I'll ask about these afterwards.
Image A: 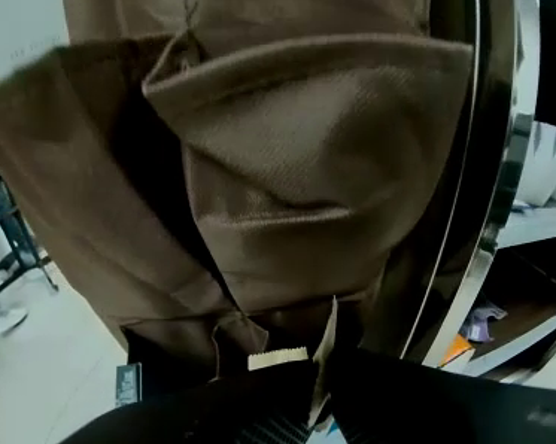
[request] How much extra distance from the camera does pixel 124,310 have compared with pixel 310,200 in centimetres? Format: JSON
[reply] {"result_cm": 6.9}
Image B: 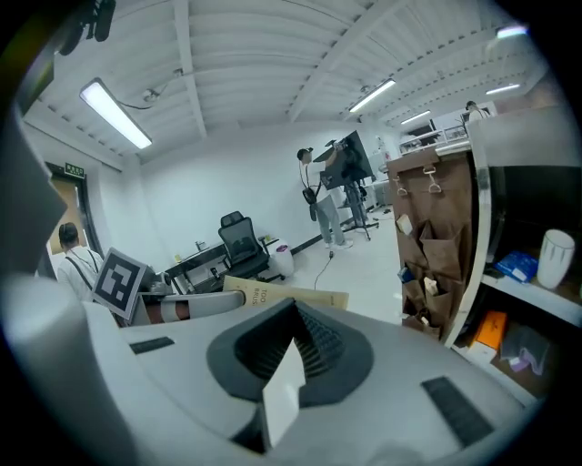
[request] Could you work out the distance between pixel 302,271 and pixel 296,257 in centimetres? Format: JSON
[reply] {"result_cm": 48.7}
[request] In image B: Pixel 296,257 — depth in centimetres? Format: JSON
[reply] {"result_cm": 240.1}
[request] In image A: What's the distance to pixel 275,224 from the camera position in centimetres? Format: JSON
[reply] {"result_cm": 7.6}
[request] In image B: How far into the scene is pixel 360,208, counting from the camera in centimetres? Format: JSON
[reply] {"result_cm": 225.6}
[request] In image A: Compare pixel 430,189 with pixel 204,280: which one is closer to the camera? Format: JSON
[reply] {"result": "pixel 430,189"}
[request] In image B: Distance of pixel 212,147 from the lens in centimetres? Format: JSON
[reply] {"result_cm": 194.0}
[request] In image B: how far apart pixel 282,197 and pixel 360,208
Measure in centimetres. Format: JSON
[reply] {"result_cm": 139.4}
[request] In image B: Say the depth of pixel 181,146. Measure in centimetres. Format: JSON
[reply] {"result_cm": 175.5}
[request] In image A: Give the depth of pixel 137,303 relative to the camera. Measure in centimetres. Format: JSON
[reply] {"result_cm": 12.5}
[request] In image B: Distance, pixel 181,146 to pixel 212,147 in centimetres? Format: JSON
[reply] {"result_cm": 57.6}
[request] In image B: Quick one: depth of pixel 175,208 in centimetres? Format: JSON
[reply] {"result_cm": 180.8}
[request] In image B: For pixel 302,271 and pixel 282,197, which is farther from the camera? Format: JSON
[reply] {"result": "pixel 282,197"}
